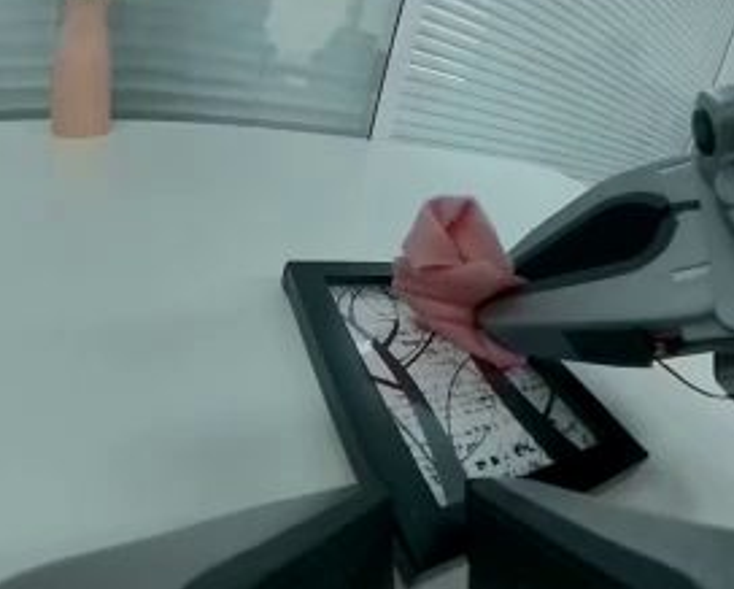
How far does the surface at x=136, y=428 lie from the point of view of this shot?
It's 0.128 m away.

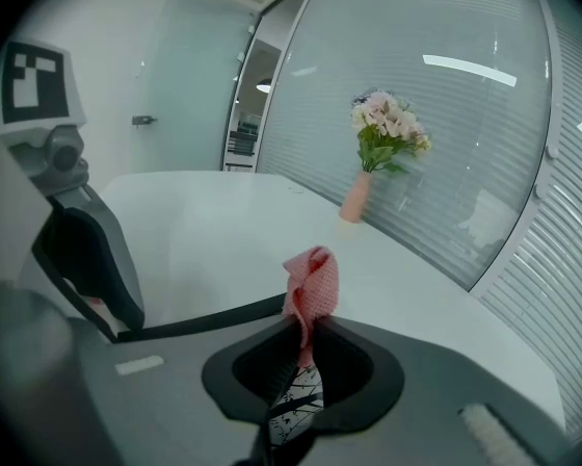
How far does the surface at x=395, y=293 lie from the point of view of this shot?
It's 0.186 m away.

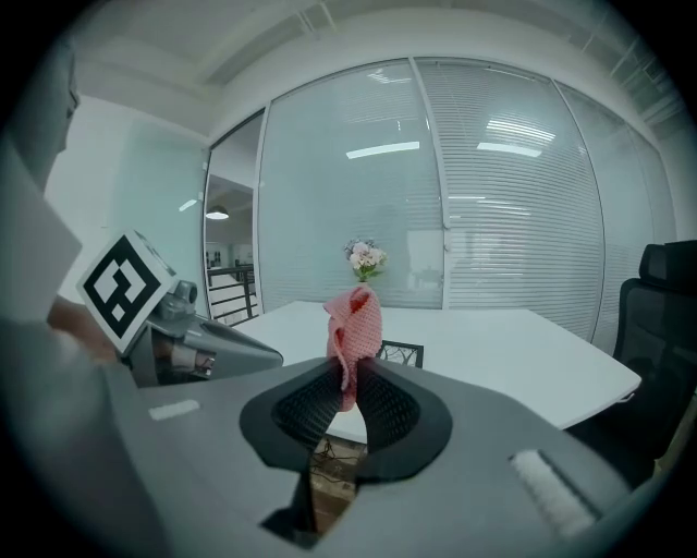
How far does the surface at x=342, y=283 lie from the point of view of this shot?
It's 0.837 m away.

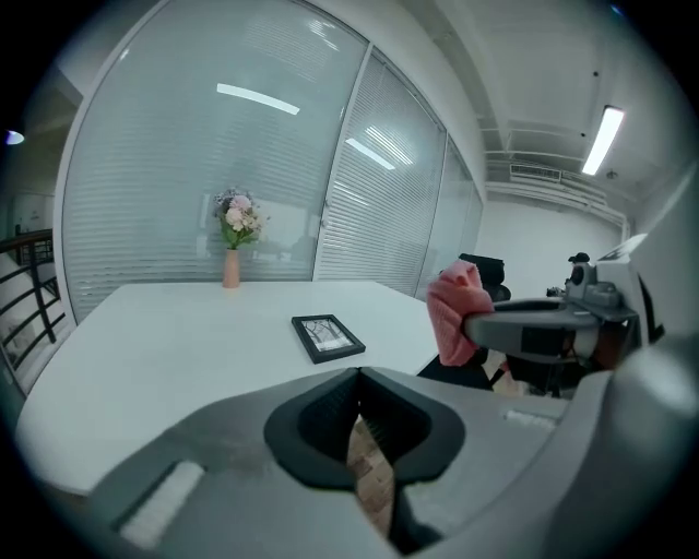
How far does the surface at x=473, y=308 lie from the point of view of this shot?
It's 0.119 m away.

